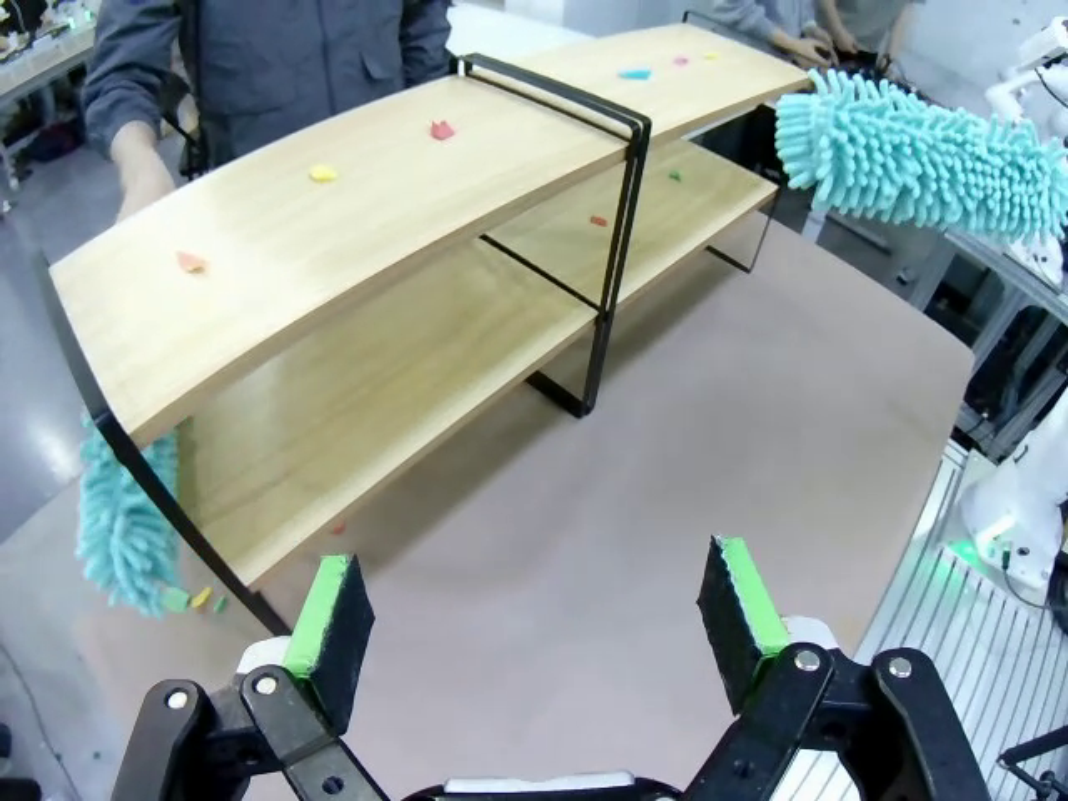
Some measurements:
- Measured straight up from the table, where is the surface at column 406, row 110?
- It's 33.9 cm up.
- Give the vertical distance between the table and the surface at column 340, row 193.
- It's 33.9 cm up.
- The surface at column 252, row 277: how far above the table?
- Its height is 33.8 cm.
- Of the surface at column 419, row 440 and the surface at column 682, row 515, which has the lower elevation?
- It's the surface at column 682, row 515.
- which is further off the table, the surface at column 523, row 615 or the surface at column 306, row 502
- It's the surface at column 306, row 502.
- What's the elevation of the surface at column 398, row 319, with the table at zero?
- It's 15.9 cm up.
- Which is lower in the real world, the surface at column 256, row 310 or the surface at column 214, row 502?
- The surface at column 214, row 502 is lower.
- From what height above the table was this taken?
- It's 54.9 cm up.
